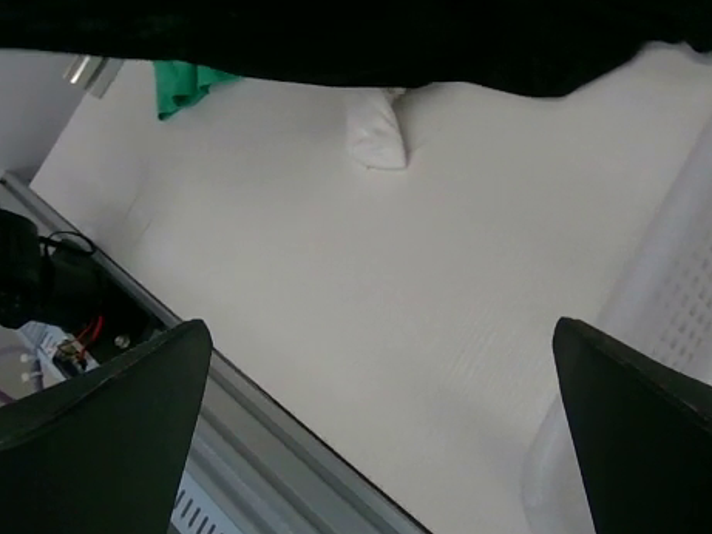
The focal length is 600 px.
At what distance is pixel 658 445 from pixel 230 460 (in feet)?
1.446

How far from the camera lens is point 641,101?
1.323ft

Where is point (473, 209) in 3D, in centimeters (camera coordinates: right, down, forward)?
(8.7, -4.3, 44.5)

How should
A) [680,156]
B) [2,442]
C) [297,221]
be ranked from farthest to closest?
1. [297,221]
2. [680,156]
3. [2,442]

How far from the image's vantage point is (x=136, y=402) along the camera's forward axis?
0.362 feet

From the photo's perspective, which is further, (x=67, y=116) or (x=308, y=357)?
(x=67, y=116)

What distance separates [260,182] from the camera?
0.568m

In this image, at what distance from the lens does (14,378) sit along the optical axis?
67.0 centimetres

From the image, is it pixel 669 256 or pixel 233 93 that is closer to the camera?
pixel 669 256

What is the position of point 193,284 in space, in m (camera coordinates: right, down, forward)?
(-0.152, 0.017, 0.574)

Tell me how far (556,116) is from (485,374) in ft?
0.638

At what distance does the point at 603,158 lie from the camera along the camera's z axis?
405 mm

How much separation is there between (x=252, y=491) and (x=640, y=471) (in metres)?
0.414

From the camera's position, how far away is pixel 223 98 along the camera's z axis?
63.6 cm

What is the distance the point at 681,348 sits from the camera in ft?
1.028

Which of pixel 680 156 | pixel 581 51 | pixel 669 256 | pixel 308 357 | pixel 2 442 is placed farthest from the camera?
pixel 308 357

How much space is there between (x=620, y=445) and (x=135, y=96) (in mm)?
727

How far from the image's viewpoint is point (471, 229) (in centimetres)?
44.1

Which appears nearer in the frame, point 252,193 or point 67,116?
point 252,193

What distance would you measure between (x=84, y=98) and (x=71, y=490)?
796 mm

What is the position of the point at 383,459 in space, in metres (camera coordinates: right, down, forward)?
(0.020, 0.135, 0.422)

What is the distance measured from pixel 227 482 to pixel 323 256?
0.641 feet

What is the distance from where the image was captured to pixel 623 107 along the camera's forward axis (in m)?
0.409
